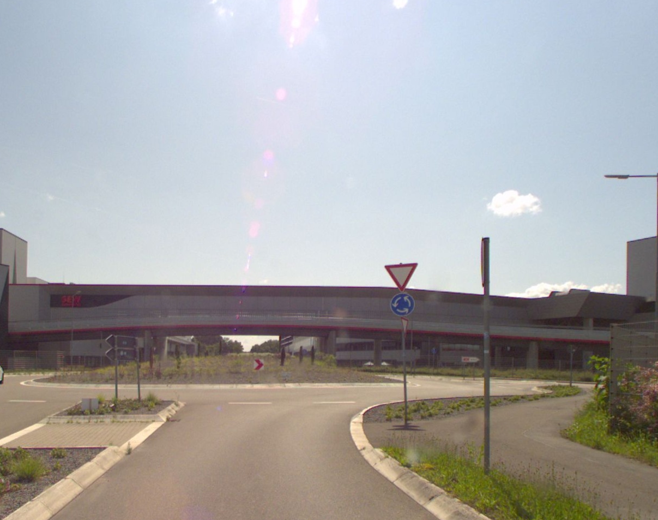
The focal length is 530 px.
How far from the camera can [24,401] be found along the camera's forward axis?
16273 millimetres

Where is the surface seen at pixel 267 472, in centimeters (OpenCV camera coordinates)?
(-80, 274, 664)

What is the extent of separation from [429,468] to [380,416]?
7.29m

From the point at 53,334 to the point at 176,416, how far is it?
6354cm

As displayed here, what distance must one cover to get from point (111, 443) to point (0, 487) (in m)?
3.21

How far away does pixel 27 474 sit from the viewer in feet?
18.3

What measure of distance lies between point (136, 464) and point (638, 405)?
342 inches

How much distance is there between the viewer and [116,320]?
66.2 m

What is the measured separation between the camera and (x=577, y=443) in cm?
967

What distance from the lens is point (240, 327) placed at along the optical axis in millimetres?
70636

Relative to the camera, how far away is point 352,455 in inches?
313

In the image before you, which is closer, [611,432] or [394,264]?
[611,432]

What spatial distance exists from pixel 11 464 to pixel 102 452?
1.42 metres

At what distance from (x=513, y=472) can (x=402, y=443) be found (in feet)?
7.20

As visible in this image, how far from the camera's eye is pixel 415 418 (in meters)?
13.4

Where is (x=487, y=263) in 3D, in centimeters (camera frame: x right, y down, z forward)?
(182, 9, 694)

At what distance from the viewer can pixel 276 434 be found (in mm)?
10161

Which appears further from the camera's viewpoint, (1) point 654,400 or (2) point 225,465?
(1) point 654,400

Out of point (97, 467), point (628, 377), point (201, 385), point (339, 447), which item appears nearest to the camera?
point (97, 467)

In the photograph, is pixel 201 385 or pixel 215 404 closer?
pixel 215 404

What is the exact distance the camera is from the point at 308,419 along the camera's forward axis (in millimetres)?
12556

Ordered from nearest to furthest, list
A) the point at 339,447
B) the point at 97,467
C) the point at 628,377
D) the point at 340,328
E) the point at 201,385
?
the point at 97,467 < the point at 339,447 < the point at 628,377 < the point at 201,385 < the point at 340,328

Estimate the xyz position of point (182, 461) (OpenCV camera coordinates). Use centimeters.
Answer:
(-213, 288, 718)
